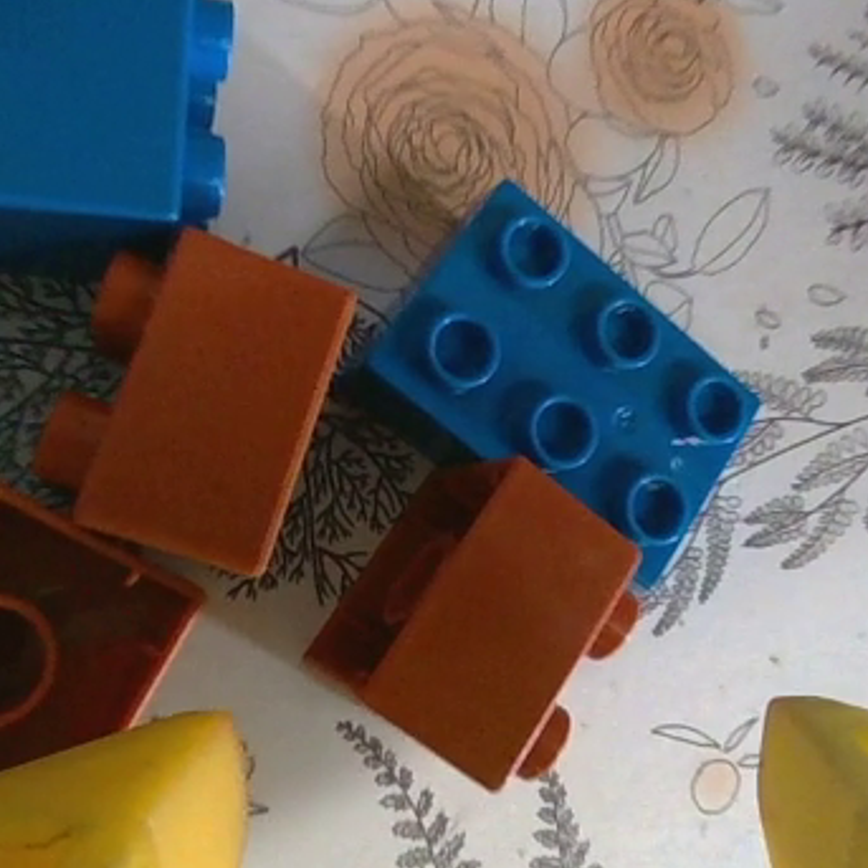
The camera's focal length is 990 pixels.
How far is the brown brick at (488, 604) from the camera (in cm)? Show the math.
True size ≈ 3.1 cm
Opposite edges: (402, 728), (567, 491)
Size in pixels = √((567 − 402)² + (728 − 491)²) = 289 px
Depth = focal length × true size ÷ size in pixels = 990 × 3.1 ÷ 289 = 10.6 cm
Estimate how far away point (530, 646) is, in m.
0.107
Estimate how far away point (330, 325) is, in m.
0.103
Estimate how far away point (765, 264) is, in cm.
16.4
